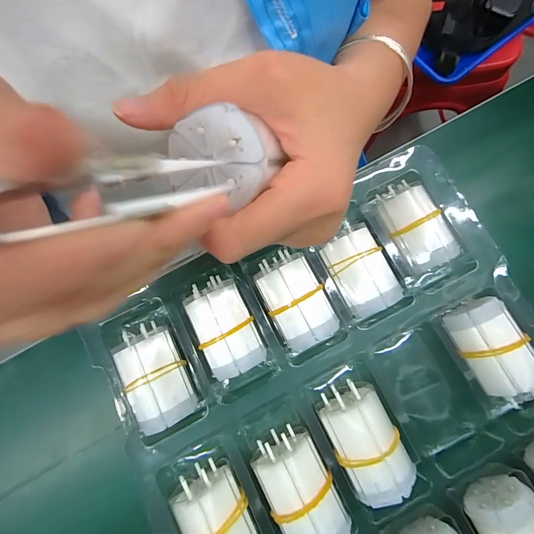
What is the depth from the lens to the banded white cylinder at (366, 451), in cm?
21.3
